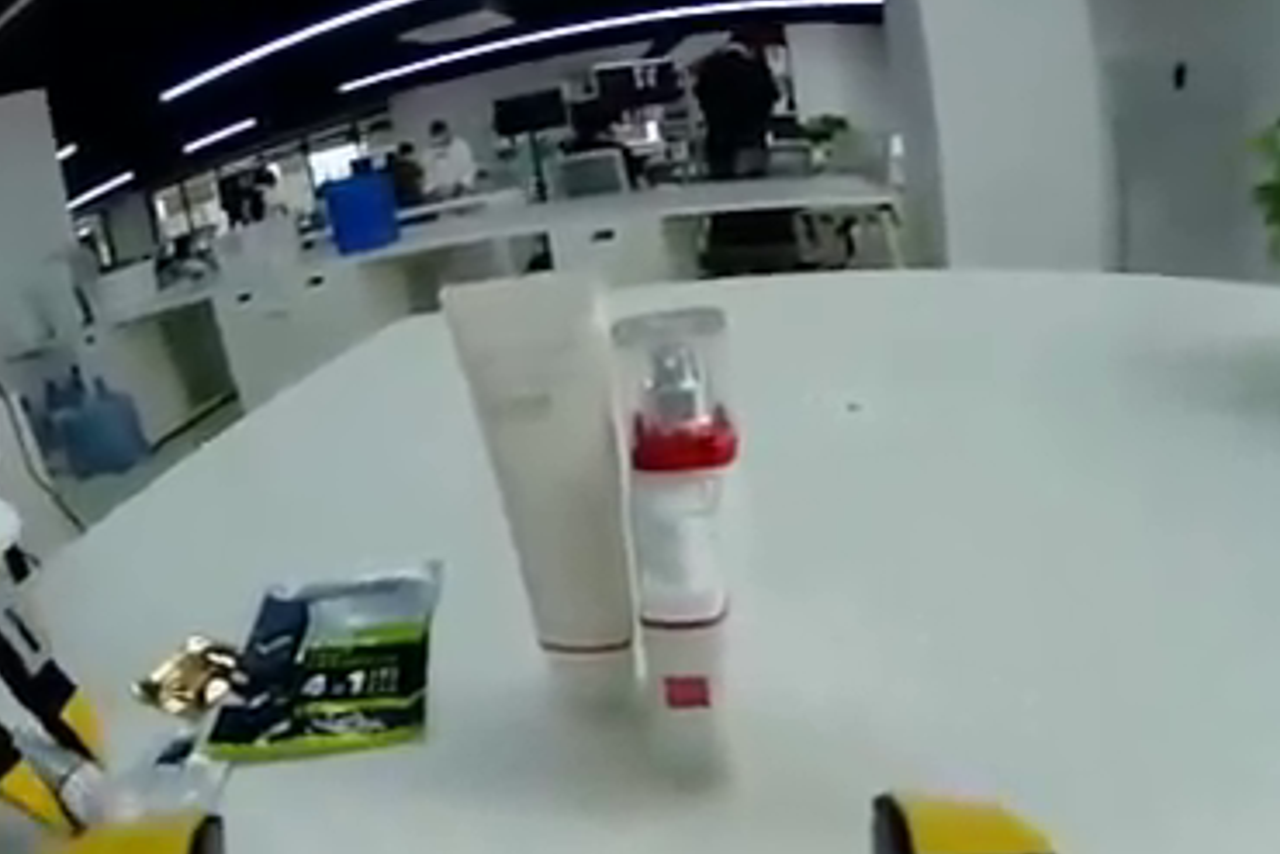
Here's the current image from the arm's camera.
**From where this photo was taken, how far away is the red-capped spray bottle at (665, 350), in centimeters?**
23.7

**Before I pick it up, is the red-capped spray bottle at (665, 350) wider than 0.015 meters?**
Yep.

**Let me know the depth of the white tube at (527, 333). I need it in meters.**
0.250

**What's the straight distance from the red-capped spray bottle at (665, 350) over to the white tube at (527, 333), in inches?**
1.9

